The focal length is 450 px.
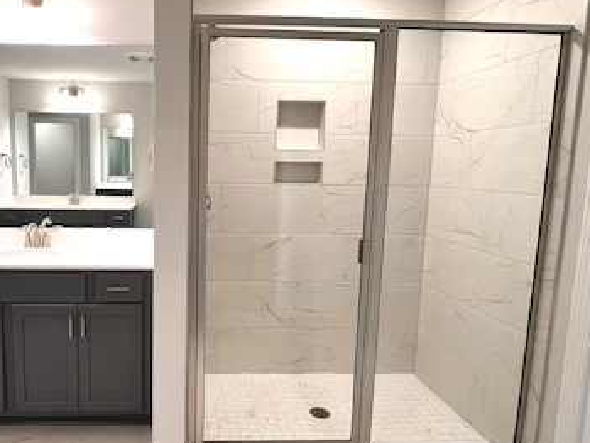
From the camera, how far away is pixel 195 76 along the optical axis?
5.56ft

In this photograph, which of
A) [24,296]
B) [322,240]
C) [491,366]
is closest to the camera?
[24,296]

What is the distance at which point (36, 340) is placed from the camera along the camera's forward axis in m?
2.01

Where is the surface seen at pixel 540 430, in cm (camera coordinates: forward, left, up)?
(214, -99, -88)

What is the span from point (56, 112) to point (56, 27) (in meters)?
0.48

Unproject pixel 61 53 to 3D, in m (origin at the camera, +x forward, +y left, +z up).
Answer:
(2.40, 1.37, 0.99)

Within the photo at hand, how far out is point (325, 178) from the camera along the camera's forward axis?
291 cm

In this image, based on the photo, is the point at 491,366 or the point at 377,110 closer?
the point at 377,110

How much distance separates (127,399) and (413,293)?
185 centimetres

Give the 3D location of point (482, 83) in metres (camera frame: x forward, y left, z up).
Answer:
(2.64, -0.94, 0.73)

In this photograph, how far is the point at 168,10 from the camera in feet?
4.84

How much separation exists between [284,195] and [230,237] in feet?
1.43

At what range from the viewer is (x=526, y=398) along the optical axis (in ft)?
7.22

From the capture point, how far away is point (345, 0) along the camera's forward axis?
111 inches

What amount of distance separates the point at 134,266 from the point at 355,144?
157cm

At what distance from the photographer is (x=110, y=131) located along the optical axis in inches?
99.8

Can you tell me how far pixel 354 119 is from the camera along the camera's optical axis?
287cm

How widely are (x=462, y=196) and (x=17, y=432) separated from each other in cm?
274

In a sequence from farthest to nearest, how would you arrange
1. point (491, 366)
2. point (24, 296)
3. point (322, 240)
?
point (322, 240), point (491, 366), point (24, 296)

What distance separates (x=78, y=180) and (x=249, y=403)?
5.45 feet

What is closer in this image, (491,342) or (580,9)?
(580,9)

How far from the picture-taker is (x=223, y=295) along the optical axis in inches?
112

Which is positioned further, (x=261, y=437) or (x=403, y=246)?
(x=403, y=246)
